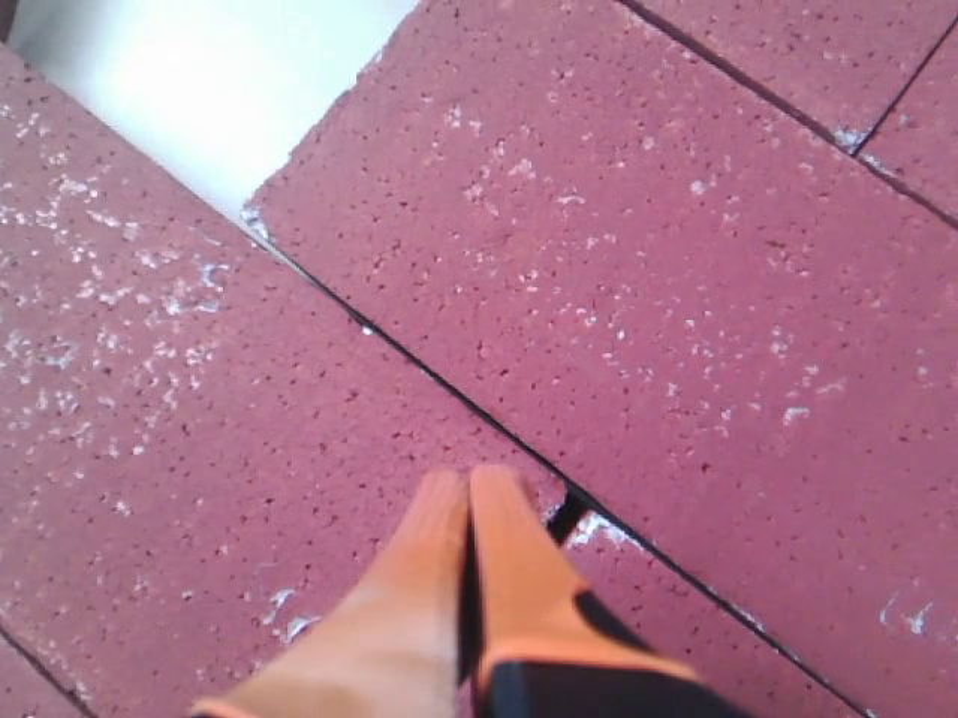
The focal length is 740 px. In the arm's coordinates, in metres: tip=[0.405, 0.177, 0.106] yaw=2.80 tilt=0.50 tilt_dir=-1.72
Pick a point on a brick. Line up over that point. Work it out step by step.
Brick: at (683, 295)
Spot straight below the gripper: (498, 486)
Offset right in the image: about 0.050 m
Offset up in the image: about 0.053 m
Image right, in the arm's axes = (cos(yaw), sin(yaw)) = (cos(2.80), sin(2.80)) = (-0.942, 0.335)
Image up, in the arm's axes = (-sin(yaw), cos(yaw)) = (-0.335, -0.942)
Move = offset right * image right + offset up * image up = 0.050 * (-0.942, 0.335) + 0.053 * (-0.335, -0.942) = (-0.065, -0.033) m
Target = tip + move = (0.405, 0.177) + (-0.065, -0.033) = (0.340, 0.144) m
Distance to move = sqrt((-0.065)^2 + (-0.033)^2) = 0.073 m
Lined up before the move (within 0.02 m)? 0.073 >= 0.02, so no
